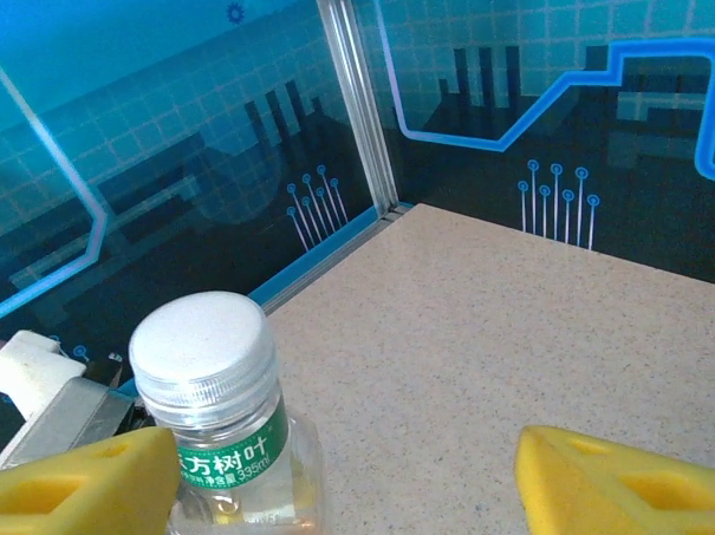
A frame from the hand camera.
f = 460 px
Viewed in portrait after an anticlockwise quarter-turn, does the white cap at pixel 201,351 lie toward the top or bottom?
bottom
Does the white cap at pixel 201,351 appear somewhere other than left of the photo's centre?
no
